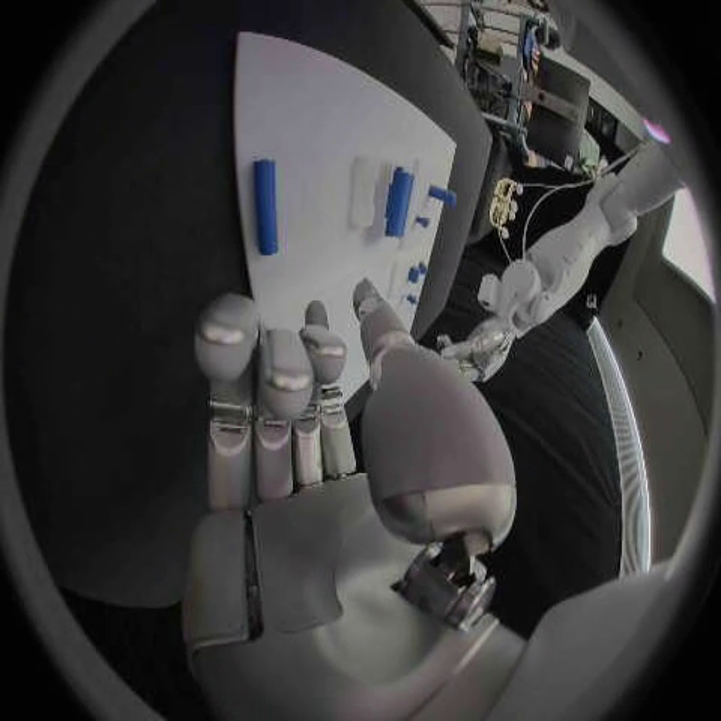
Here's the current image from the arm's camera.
- Which has more distance from the camera: the bar near (265, 206) or point (352, 218)?
- point (352, 218)
- Pick the farther one: point (473, 307) or point (434, 281).
- point (473, 307)
- Work out which of point (452, 177) and point (187, 365) is closer to the camera.
- point (187, 365)
- Tell me if point (461, 190) is beyond 600 mm from the camera. Answer yes or no.
- no
